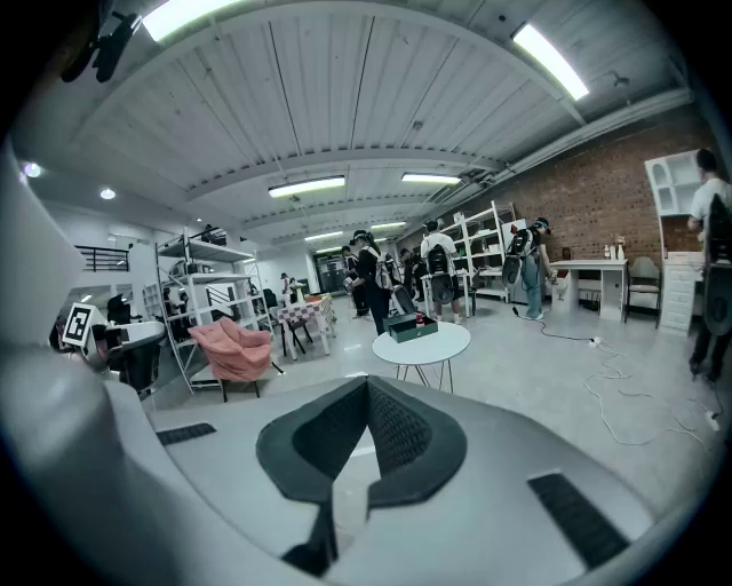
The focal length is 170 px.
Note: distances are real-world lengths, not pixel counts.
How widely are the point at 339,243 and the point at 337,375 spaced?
4532 mm

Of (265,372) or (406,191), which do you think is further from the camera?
(406,191)

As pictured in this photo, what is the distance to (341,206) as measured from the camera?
422.9cm

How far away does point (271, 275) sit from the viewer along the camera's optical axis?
5429 millimetres

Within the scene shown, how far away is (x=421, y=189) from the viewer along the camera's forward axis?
13.514 ft

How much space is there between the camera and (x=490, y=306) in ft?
9.985

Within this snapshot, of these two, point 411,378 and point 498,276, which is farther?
point 498,276

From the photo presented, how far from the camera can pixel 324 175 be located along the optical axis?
279.0 cm

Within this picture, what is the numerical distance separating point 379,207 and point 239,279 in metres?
4.209

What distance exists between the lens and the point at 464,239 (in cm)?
377.0

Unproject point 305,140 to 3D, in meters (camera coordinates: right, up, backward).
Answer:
(-0.830, 2.038, -1.821)

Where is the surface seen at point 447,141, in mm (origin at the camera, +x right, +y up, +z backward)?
(1318, 2464, -2160)

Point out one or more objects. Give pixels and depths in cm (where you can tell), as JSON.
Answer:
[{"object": "table", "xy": [422, 346], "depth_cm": 79.1}, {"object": "box", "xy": [410, 326]}]

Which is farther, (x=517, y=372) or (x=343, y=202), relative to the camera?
(x=343, y=202)

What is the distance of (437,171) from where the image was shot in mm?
3089

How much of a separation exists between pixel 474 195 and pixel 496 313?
125.89 inches

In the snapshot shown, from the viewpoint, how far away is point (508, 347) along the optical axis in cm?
162.1

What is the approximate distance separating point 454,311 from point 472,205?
10.818 feet
